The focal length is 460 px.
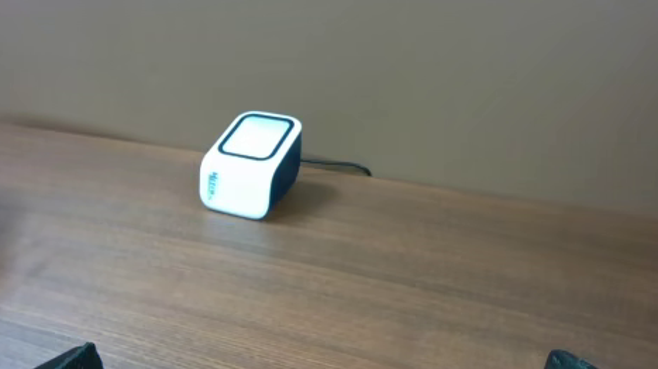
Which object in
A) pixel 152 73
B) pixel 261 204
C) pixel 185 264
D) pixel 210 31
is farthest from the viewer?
pixel 152 73

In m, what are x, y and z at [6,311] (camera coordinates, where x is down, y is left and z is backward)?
(0.102, 0.259, -0.355)

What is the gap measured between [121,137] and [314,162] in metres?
0.321

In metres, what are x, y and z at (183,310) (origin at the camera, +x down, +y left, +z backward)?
(0.103, 0.119, -0.368)

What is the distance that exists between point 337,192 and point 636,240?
345 mm

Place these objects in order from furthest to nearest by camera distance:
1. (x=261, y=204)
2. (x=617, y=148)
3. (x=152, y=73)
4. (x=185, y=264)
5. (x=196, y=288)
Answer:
(x=152, y=73)
(x=617, y=148)
(x=261, y=204)
(x=185, y=264)
(x=196, y=288)

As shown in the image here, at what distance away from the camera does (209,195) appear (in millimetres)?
517

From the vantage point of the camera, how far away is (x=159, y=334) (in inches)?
13.46

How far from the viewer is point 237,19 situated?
1.954 feet

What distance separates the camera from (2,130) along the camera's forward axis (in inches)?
28.98

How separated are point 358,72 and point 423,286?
0.293 m

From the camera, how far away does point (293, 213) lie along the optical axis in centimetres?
53.0

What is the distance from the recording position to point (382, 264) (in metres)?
0.445

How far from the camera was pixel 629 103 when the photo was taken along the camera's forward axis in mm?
520

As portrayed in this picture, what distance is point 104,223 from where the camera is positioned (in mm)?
489

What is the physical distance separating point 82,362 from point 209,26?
588mm

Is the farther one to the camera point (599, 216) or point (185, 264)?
point (599, 216)

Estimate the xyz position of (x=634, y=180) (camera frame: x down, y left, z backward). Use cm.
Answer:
(-0.4, -36.7, -55.1)

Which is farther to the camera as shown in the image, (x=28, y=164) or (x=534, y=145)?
(x=28, y=164)

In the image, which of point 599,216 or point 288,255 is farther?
point 599,216

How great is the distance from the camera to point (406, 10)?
539mm

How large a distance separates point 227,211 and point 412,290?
228 millimetres

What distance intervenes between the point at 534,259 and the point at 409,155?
215 mm
